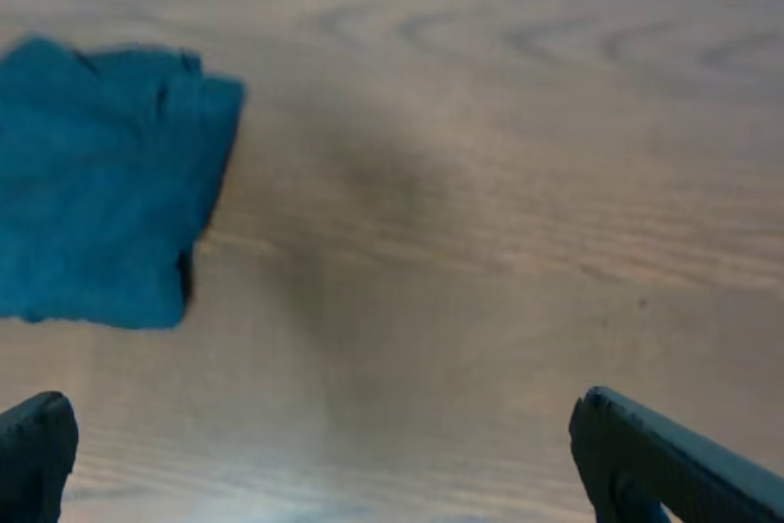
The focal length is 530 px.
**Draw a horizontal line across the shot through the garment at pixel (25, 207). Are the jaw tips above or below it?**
below

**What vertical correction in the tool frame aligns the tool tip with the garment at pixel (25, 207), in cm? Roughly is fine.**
9 centimetres down

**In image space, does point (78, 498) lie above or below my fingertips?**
below

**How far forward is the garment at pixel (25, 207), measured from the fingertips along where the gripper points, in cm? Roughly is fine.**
29 centimetres

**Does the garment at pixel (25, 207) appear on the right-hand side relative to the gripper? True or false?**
false

